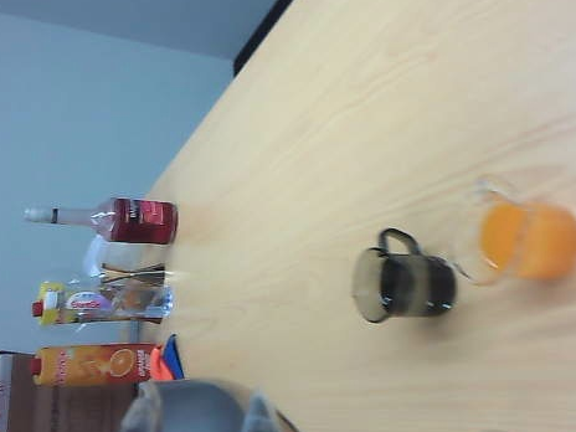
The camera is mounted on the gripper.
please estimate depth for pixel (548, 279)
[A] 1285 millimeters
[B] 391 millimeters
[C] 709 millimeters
B
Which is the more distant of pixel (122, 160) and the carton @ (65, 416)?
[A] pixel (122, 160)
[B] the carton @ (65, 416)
A
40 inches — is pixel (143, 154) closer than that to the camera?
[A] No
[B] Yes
A
